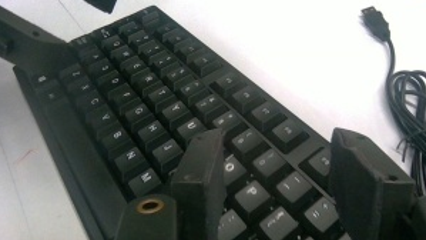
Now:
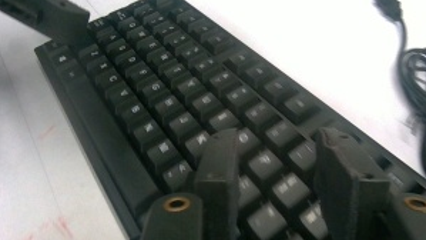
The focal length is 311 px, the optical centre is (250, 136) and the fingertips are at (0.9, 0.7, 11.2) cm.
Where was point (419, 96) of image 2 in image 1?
[408, 120]
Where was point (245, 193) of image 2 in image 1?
[230, 226]
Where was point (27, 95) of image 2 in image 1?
[3, 117]
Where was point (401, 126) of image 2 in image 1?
[391, 152]
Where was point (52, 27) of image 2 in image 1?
[23, 58]
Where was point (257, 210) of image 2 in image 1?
out of view
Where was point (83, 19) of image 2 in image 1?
[58, 48]
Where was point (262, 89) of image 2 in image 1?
[250, 114]
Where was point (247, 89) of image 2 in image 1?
[233, 114]
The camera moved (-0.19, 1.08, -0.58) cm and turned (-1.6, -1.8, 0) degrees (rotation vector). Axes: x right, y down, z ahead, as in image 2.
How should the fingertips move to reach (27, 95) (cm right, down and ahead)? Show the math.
In image 1: (3, 117)
Lens distortion: small
With the camera's turn undone = (3, 117) rotated by (1.6, 1.8, 0) degrees = (18, 109)
Shift in y = 109 - 95 = 14 px
Pixels from centre = 109 - 136 = -27 px
Depth = (focal length * move down - pixels from centre * move ahead) / shift = (311 * 1.08 - (-27) * (-0.58)) / 14 = (335.88 - 15.66) / 14 = 320.22 / 14 = 22.9 cm
Right of the camera ~ -16.6 cm
Down from the camera ~ -3.1 cm
Offset = (right, down, depth) - fingertips = (-16.6, -3.1, 22.9) - (0.9, 0.7, 11.2) = (-17.5, -3.8, 11.7) cm
If I closed now, would that point be between the fingertips? no
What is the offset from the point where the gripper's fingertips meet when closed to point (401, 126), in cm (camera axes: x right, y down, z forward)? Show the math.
In image 1: (391, 152)
Lens distortion: small
With the camera's turn undone = (391, 152) rotated by (1.6, 1.8, 0) degrees = (403, 143)
Shift in y = 143 - 126 = 17 px
Pixels from centre = 143 - 136 = 7 px
Depth = (focal length * move down - pixels from centre * move ahead) / shift = (311 * 1.08 - 7 * (-0.58)) / 17 = (335.88 - (-4.06)) / 17 = 339.94 / 17 = 20.0 cm
Right of the camera = (x - centre x) * depth / focal length = (401 - 250) * 20.0 / 311 = 9.7 cm
Down from the camera = (y - centre y) * depth / focal length = (126 - 136) * 20.0 / 311 = -0.6 cm
Offset = (right, down, depth) - fingertips = (9.7, -0.6, 20.0) - (0.9, 0.7, 11.2) = (8.8, -1.3, 8.8) cm
If I closed now, would that point be between the fingertips? no
